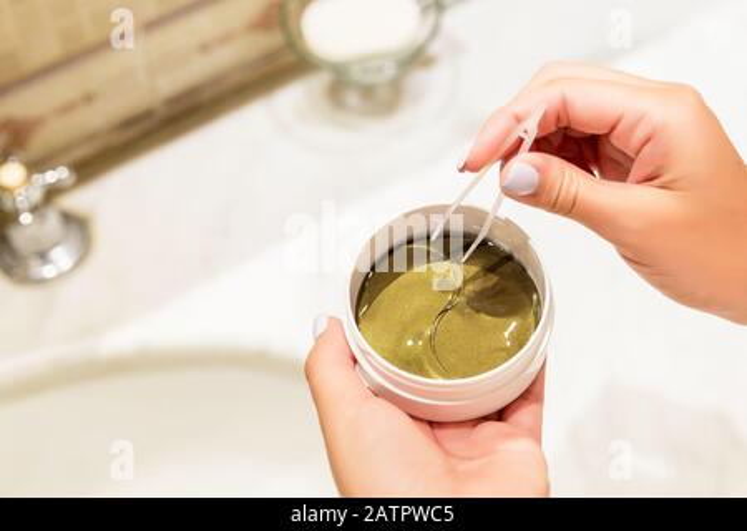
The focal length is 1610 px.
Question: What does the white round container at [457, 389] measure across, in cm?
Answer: 7.6 cm

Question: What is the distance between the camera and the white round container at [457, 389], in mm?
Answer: 553 mm

